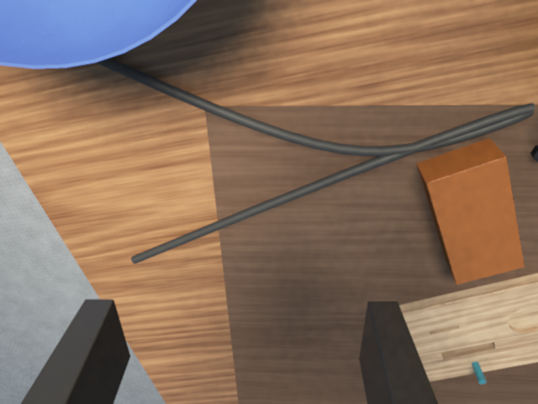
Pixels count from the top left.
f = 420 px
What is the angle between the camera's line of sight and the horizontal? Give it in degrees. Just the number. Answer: 55
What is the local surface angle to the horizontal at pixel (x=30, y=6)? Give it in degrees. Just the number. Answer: 59
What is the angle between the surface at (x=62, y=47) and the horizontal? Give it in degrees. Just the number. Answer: 80
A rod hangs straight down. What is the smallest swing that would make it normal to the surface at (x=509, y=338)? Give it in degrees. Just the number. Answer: 0
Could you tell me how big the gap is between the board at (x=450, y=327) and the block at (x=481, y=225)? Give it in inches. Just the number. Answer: 1.4
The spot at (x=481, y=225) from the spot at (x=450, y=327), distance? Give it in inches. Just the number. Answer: 4.8
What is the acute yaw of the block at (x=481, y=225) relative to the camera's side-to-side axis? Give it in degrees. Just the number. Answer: 65
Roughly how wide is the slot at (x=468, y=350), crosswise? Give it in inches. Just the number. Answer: 0.4
